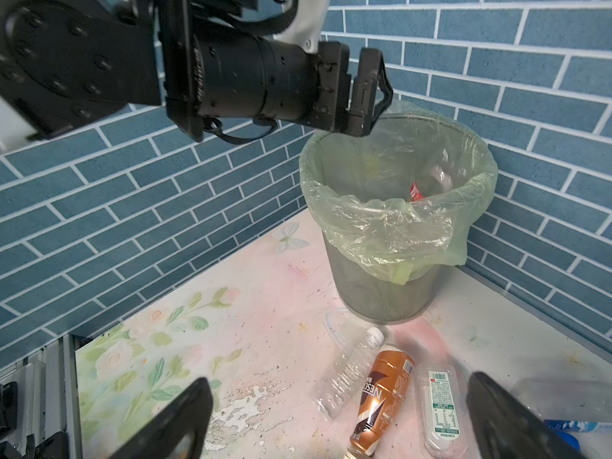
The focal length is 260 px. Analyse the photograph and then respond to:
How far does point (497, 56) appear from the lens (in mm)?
349

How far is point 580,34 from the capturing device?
0.891 feet

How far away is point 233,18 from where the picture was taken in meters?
0.184

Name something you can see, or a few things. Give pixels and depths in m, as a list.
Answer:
- plastic bottles (386, 391): 0.352 m
- bench (201, 317): 0.580 m

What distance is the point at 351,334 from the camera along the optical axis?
1.588 feet

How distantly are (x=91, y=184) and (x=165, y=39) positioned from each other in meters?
0.459

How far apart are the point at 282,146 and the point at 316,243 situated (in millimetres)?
265

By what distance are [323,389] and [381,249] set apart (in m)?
0.286

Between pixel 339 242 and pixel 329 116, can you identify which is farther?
pixel 339 242

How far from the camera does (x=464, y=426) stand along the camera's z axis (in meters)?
0.308

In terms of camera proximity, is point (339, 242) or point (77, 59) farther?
point (339, 242)

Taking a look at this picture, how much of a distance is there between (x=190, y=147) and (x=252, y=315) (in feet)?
1.182

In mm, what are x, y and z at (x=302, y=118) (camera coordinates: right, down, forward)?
(-1, -99, 253)

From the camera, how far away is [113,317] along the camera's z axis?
65.7cm

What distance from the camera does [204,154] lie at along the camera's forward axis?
615 mm

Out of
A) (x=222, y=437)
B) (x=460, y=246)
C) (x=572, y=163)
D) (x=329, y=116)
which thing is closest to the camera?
(x=329, y=116)

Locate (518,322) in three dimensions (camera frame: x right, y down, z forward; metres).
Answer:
(0.396, 0.161, 0.430)

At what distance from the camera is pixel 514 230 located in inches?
16.93
